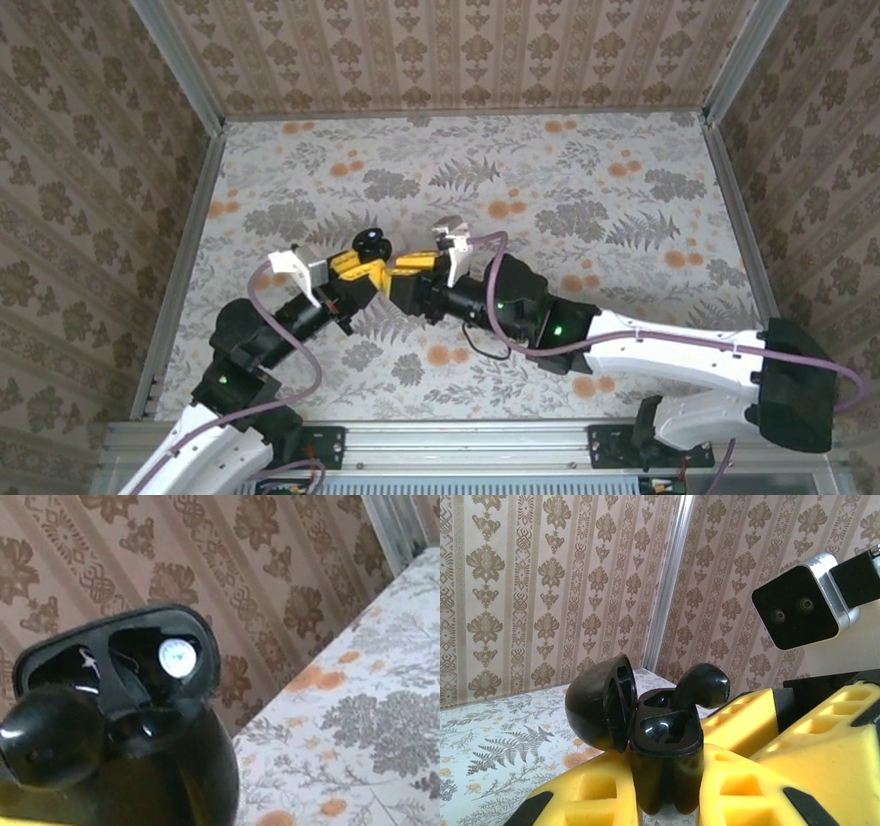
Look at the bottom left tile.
### Could you estimate how far point 417,655 is from the camera? Reply in plain English.
The depth of point 417,655 is 0.616 m.

### what is distance between point 358,593 and the earbud at 51,737
Reply in plain English.
A straight line from point 358,593 to the earbud at 51,737 would be 0.795 m long.

### What is the distance between the camera and the earbud at 51,737? Reply in plain English.
The distance from the camera to the earbud at 51,737 is 0.078 m.

### How far is it from point 123,624 over to the case at 161,796? Reply in plain English.
A string stretched from point 123,624 to the case at 161,796 would measure 0.035 m.

### what is distance of the case at 161,796 to the camera
Reply in plain English.
The distance between the lens and the case at 161,796 is 0.085 m.

